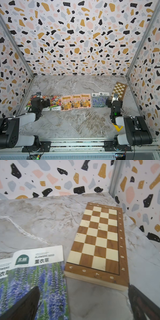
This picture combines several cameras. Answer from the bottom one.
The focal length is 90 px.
Can you tell if pixel [20, 281] is closer to the camera than pixel [56, 169]?
Yes
Compute the norm of the vector from pixel [20, 281] to the checkerboard seen at [99, 243]. (Unit: centimeters) Just the number.
17.8
Tell me how much more distant pixel [87, 176] is than the checkerboard seen at [99, 243]. (Unit: centimeters) Just the number.
18.5
Tell which is farther away: pixel [119, 197] or pixel [86, 254].
pixel [119, 197]
Which one is farther, camera-wise: pixel [2, 309] or pixel [16, 208]?
pixel [16, 208]
Pixel [2, 309] from pixel [119, 197], distance (centimeters)? Just the number.
51.8
